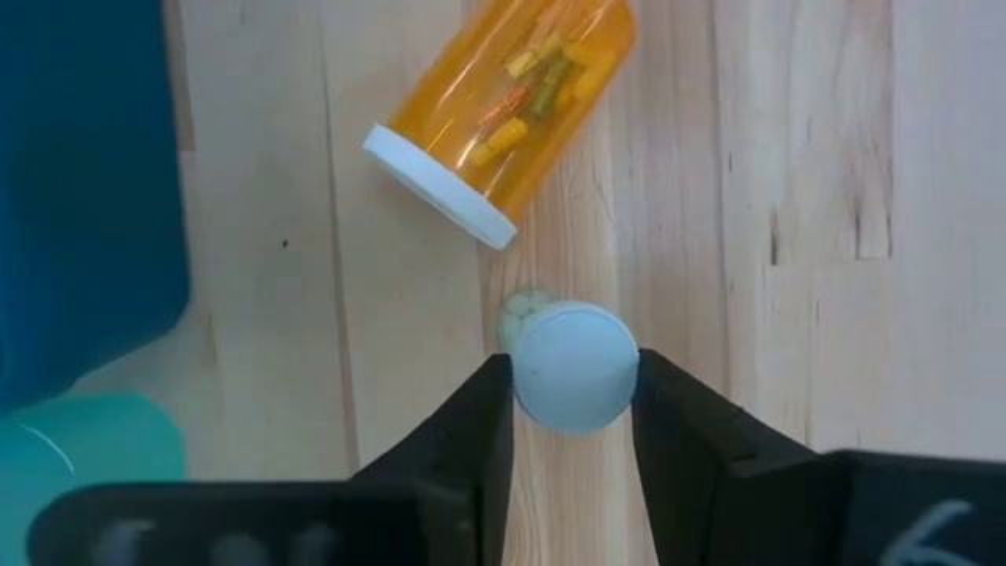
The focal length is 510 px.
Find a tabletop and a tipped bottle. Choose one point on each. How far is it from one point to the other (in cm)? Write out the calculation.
Tabletop: at (818, 187), depth ≈ 15.7 cm
Tipped bottle: at (502, 115), depth ≈ 12.3 cm
Offset across the image ≈ 9.9 cm
Depth offset = 15.7 - 12.3 = 3.4 cm
Total distance = sqrt(offset across the image^2 + depth offset^2) = sqrt(9.9^2 + 3.4^2) = 10.5 cm
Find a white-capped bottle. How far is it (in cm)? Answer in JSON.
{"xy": [574, 365], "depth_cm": 9.6}
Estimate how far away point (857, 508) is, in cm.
3.8
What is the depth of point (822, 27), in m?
0.153
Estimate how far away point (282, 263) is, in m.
0.161
